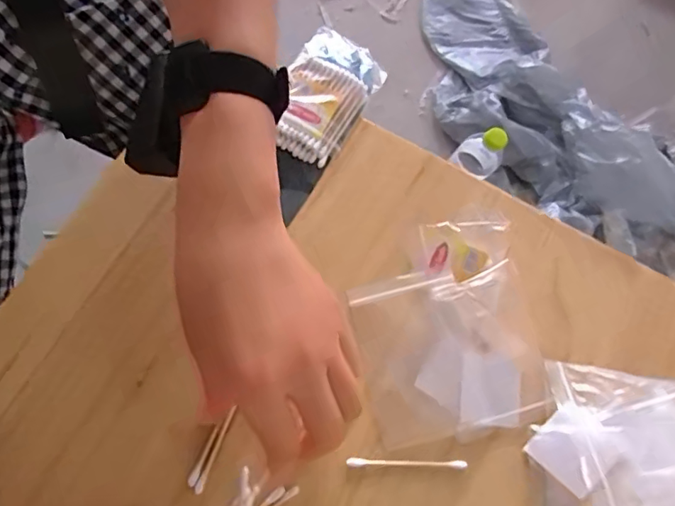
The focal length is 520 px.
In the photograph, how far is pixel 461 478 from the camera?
0.315 meters

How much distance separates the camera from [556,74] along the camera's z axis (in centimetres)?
96.9

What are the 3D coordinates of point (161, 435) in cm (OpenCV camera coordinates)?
(-10.3, 10.7, 30.0)

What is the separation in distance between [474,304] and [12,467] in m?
0.291

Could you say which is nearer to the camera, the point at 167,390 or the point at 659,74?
the point at 167,390

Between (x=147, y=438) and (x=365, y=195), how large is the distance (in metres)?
0.210

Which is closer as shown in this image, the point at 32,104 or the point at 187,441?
the point at 187,441

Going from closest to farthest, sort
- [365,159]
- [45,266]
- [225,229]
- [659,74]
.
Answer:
[225,229] → [45,266] → [365,159] → [659,74]

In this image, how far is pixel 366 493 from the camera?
0.303 meters

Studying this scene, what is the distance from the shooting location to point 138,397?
0.304 m

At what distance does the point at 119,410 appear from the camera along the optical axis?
0.303 m

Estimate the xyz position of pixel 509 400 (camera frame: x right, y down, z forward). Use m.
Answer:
(0.105, 0.091, 0.330)

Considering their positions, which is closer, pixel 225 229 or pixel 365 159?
pixel 225 229

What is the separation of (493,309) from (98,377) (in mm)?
249

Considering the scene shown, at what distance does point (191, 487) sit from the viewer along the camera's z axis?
0.953 ft

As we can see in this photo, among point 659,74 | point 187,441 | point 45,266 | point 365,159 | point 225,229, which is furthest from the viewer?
point 659,74

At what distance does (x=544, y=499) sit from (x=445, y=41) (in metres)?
0.962

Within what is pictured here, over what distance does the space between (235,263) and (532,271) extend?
0.211 metres

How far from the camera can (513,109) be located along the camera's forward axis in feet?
3.351

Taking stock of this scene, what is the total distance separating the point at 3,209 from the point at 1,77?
10.7 centimetres

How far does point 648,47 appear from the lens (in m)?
1.155

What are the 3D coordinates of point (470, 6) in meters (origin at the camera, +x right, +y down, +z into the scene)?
(0.271, -0.508, 1.098)

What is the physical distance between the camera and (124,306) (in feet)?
1.045
